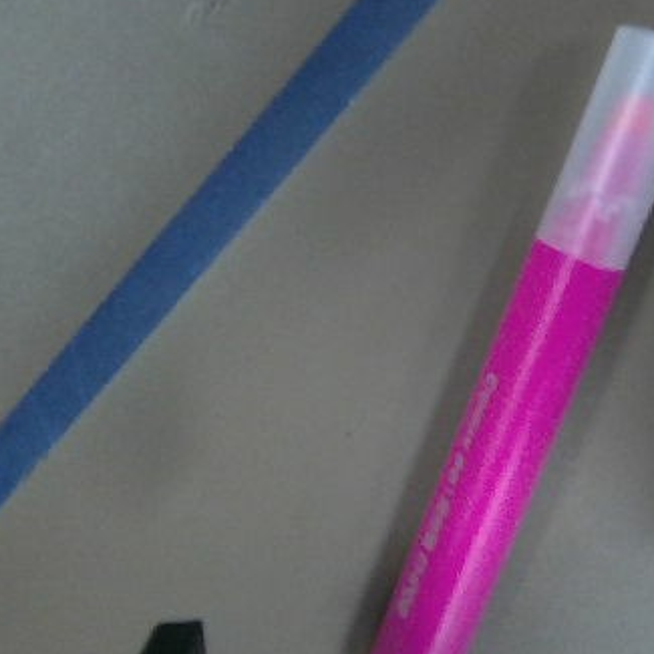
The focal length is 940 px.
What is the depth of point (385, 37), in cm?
15.3
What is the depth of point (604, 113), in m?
0.147
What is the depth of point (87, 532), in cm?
17.5
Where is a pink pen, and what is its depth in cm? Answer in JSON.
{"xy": [516, 445], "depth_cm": 15.3}
